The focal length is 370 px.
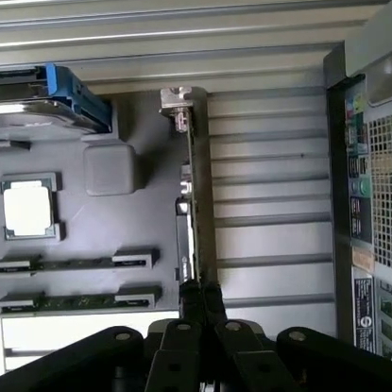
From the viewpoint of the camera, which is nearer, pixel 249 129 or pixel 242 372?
pixel 242 372

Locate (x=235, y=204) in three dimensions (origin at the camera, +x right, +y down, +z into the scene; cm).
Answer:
(3.7, 0.8, 35.6)

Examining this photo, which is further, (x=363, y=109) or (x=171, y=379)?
(x=363, y=109)

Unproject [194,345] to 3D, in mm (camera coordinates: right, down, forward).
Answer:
(0, 40, 99)

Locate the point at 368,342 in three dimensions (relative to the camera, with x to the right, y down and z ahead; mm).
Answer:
(155, 133, 346)

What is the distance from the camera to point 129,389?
0.100 metres

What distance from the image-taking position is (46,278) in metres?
0.343

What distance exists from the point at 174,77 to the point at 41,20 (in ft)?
0.453

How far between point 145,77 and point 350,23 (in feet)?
0.636

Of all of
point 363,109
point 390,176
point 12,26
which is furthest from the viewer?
point 12,26

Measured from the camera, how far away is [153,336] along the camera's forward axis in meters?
0.115

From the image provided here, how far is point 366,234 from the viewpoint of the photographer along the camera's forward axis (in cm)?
31.4

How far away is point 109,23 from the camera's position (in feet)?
1.127

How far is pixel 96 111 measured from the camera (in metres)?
0.267

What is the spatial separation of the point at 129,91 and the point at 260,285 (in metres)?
0.220

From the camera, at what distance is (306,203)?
1.167 ft

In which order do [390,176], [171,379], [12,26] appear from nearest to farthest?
1. [171,379]
2. [390,176]
3. [12,26]

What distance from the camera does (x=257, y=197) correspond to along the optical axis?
13.99 inches

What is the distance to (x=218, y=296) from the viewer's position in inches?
5.85

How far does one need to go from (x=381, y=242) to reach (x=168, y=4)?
0.907 feet

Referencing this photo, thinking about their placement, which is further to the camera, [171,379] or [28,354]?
[28,354]

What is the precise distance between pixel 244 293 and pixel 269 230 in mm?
64

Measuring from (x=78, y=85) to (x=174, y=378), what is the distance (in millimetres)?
179
